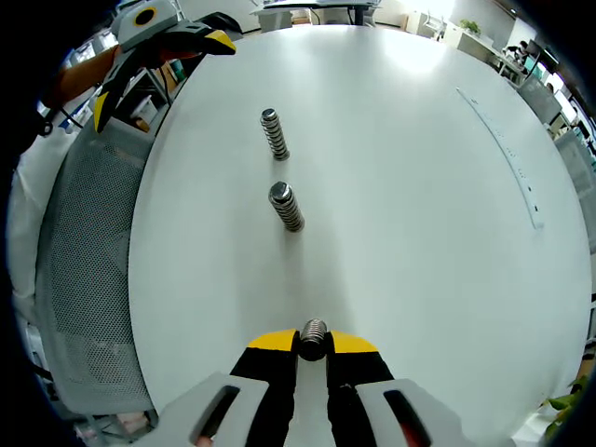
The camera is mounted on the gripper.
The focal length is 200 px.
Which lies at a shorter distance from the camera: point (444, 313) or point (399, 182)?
point (444, 313)
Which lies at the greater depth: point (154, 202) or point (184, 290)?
point (154, 202)
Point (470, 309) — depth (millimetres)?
131 mm
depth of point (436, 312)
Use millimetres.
136 mm
